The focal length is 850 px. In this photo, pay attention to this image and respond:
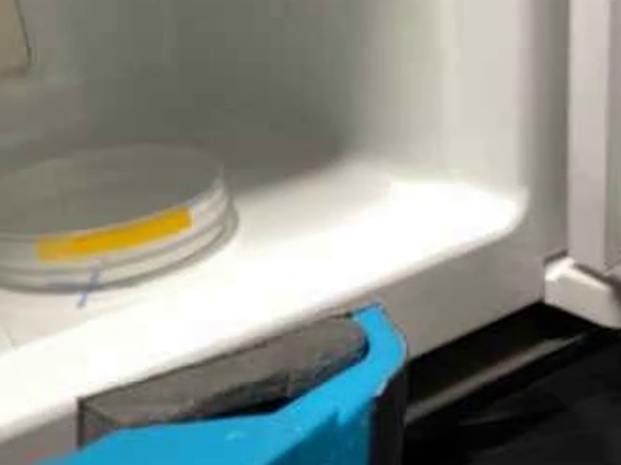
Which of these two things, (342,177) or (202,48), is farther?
(202,48)

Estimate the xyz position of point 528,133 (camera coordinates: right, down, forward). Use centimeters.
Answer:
(7.0, -3.2, 27.9)

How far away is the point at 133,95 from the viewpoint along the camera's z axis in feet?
1.586

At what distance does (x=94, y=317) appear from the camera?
0.837ft

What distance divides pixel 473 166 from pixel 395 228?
35mm

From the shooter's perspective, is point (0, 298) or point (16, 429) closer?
point (16, 429)

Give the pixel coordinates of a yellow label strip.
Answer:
(114, 236)

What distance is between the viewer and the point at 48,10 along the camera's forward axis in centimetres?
45.4

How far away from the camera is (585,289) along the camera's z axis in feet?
0.955

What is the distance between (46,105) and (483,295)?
0.286 metres

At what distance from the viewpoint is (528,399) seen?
317 millimetres

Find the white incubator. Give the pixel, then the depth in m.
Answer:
[422, 2], 0.297 m

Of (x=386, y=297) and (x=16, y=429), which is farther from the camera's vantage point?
(x=386, y=297)

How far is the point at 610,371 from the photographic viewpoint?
1.080 feet

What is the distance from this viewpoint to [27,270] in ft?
0.921

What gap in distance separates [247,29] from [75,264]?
0.180m

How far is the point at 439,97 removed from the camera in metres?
0.303

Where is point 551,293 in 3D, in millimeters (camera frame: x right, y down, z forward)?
(84, 21, 304)

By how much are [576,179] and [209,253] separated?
0.123 m
